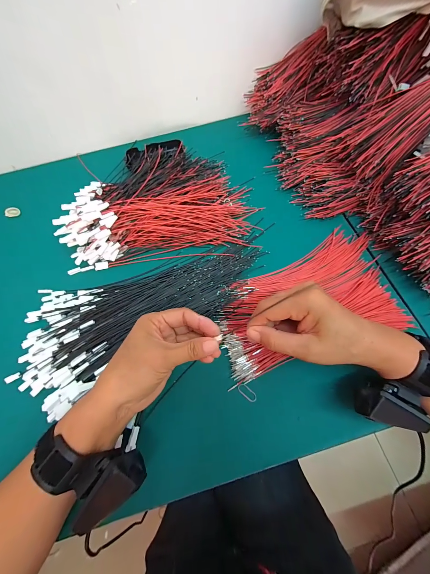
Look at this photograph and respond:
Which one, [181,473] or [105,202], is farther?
[105,202]

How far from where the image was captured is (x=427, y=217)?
0.287m

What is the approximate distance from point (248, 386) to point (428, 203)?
1.019 ft

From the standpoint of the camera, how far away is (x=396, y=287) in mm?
325

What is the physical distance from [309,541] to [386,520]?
0.868 m

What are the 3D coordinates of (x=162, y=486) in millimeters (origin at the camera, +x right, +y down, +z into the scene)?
(-54, 207, 246)

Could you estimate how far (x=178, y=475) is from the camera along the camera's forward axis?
0.253 m

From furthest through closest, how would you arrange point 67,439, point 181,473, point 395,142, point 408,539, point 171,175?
point 408,539 > point 171,175 > point 395,142 > point 181,473 > point 67,439

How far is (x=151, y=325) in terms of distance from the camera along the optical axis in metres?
0.242

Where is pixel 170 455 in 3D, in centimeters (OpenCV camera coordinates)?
(-4.9, 18.5, 26.0)

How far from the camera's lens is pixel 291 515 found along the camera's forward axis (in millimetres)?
340

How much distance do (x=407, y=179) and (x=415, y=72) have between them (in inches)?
6.61

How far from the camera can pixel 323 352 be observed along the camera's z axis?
0.686 feet

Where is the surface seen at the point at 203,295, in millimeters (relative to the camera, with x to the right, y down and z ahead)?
(-16, 11, 330)

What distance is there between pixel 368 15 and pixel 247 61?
22.3 cm

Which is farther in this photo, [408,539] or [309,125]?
[408,539]

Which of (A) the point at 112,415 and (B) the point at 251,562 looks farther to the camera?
(B) the point at 251,562

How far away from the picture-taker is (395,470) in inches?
33.56

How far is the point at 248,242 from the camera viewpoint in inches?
14.71

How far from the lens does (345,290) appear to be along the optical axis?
32.4 centimetres

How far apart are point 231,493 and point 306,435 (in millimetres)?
212

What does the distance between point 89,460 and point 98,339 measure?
13.7 cm

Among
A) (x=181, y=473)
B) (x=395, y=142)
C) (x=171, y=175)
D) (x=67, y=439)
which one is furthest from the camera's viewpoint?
(x=171, y=175)
